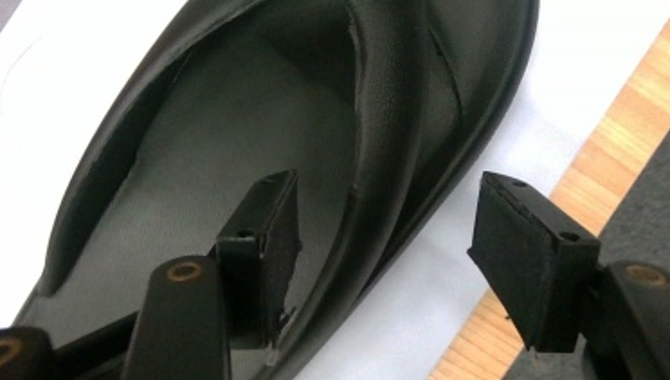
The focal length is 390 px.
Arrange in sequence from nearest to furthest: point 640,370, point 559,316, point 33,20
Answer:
point 640,370
point 559,316
point 33,20

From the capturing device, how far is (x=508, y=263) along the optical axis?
0.300 ft

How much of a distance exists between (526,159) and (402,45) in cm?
10.5

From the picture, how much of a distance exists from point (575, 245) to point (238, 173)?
99 millimetres

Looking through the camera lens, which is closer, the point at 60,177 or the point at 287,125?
the point at 287,125

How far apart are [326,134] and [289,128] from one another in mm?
13

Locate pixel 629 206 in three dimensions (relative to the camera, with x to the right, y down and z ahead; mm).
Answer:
(617, 34, 793)

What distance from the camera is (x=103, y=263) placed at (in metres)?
0.128

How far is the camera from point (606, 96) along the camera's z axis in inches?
6.50

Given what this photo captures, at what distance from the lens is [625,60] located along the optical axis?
0.164 meters

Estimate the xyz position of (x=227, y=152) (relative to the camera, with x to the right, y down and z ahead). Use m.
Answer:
(-0.035, -0.013, 0.131)

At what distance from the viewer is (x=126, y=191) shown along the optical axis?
127mm

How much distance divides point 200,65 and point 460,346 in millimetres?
168

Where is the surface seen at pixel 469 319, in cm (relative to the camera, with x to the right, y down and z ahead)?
(6.5, 6.3, 18.8)

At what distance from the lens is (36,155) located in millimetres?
165

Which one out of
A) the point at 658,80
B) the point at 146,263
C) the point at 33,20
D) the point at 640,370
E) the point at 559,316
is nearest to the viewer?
the point at 640,370

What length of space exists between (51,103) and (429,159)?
15.6cm

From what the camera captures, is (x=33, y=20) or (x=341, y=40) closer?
(x=341, y=40)

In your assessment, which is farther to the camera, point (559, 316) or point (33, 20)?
point (33, 20)

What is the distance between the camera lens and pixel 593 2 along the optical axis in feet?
0.536

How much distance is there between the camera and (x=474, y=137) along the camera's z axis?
0.146 meters

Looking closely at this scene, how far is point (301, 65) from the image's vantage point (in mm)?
131

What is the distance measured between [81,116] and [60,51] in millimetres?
28
